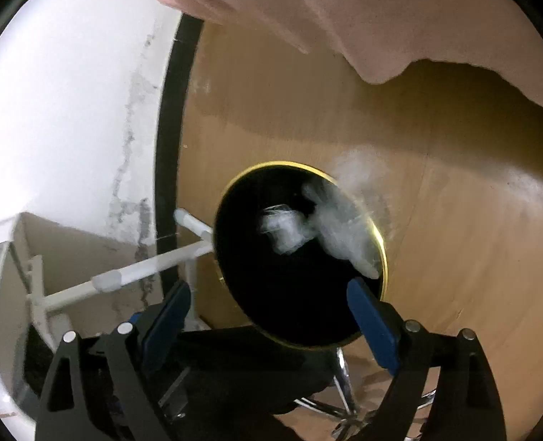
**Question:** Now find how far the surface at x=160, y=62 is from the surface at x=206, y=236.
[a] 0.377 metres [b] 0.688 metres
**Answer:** b

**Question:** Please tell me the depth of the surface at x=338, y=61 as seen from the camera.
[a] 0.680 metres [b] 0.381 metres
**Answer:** b

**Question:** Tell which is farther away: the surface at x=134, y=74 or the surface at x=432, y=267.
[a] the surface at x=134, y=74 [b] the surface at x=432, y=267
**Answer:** a

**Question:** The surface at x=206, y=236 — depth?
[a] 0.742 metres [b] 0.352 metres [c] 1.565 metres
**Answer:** a

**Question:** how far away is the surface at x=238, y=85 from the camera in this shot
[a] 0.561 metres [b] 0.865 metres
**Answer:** a

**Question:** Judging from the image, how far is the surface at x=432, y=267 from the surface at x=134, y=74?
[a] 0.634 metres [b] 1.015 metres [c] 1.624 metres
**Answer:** b

